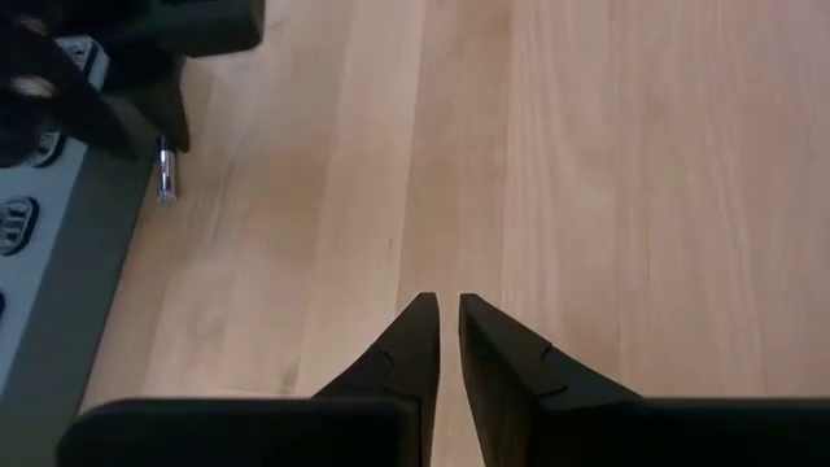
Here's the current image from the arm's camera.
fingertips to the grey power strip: 224 millimetres
